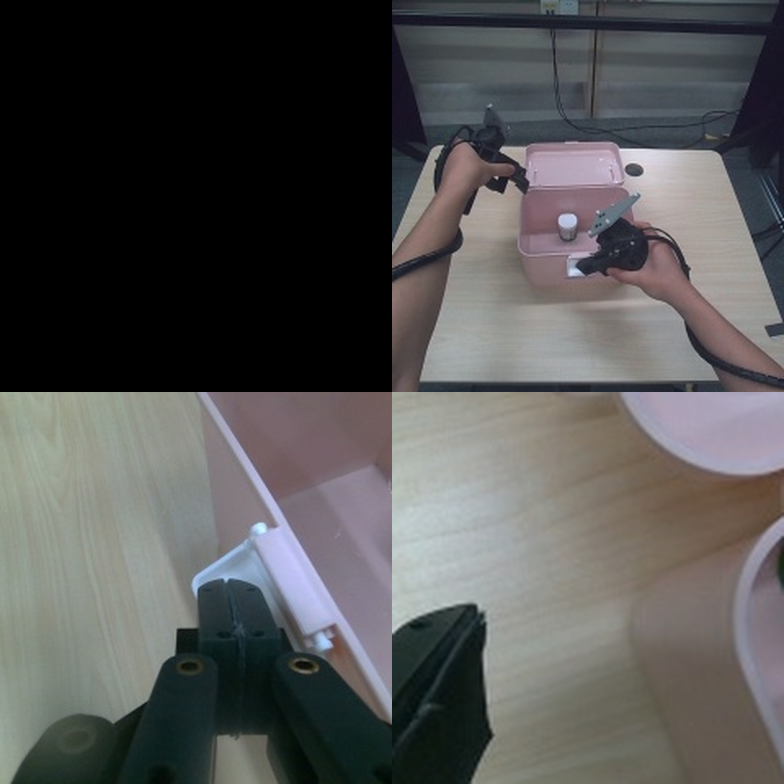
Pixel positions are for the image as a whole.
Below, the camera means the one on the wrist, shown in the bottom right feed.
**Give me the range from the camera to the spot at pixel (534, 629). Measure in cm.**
Depth: 24.6 cm.

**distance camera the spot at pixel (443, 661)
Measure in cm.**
I'd say 8.6 cm.

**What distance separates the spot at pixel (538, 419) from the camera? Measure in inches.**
Looks like 9.9 in.

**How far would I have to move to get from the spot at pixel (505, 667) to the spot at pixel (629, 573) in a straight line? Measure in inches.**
Close to 2.4 in.

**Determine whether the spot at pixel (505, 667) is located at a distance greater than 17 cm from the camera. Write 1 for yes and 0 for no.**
1

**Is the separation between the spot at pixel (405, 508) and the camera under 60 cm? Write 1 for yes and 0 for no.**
1

